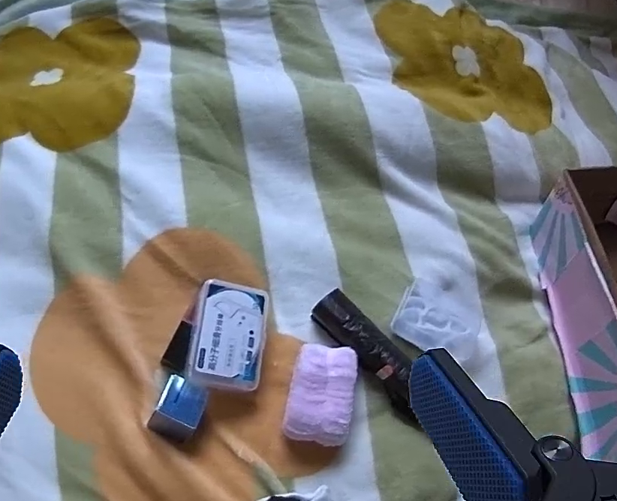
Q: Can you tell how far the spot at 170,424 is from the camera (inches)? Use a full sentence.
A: The spot at 170,424 sits 13.2 inches from the camera.
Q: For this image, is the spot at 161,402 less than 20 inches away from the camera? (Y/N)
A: Y
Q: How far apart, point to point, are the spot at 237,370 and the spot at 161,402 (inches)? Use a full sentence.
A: The Euclidean distance from the spot at 237,370 to the spot at 161,402 measures 2.6 inches.
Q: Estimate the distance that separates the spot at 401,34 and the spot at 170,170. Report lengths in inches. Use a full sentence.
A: The spot at 170,170 lies at a distance from the spot at 401,34 of about 14.8 inches.
